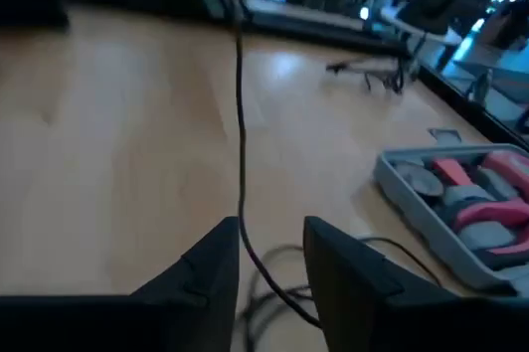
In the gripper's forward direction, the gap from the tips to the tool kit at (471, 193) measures 0.14m.
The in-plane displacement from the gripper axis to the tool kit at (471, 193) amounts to 0.18m right and 0.05m down.
